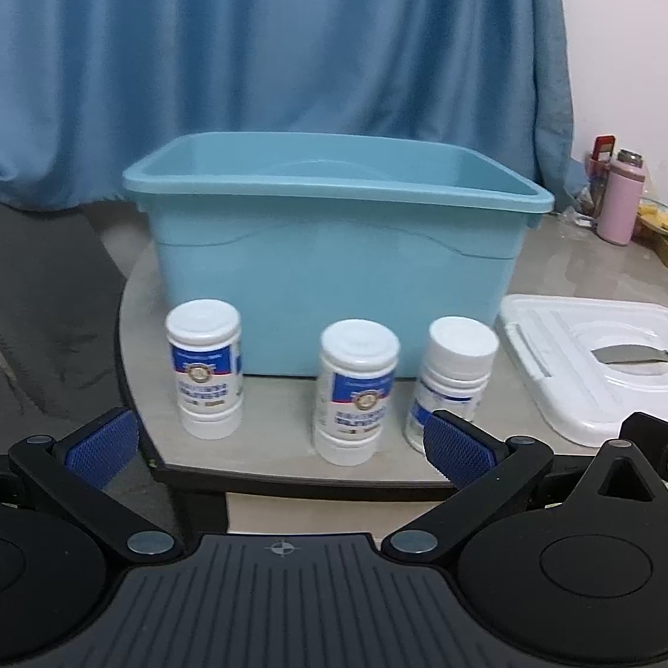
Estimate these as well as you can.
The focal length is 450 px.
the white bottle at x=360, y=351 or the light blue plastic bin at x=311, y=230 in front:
The white bottle.
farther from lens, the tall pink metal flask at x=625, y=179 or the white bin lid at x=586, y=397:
The tall pink metal flask.
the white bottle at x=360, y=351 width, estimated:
45 mm.
